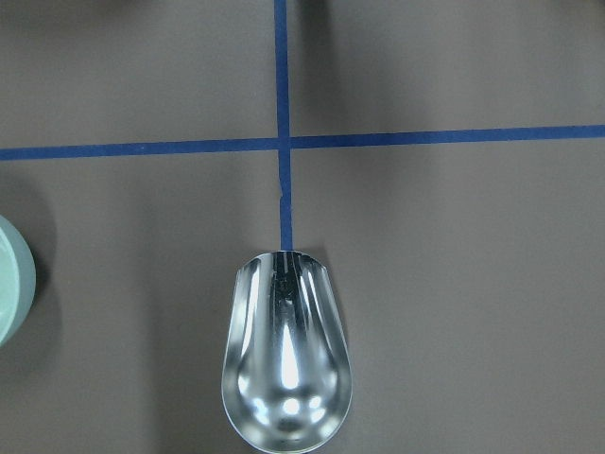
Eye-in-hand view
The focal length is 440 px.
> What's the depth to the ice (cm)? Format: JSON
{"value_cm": null}
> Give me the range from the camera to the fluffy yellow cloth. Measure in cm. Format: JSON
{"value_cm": null}
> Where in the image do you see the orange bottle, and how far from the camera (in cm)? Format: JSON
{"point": null, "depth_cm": null}
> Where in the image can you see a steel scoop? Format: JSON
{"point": [285, 360]}
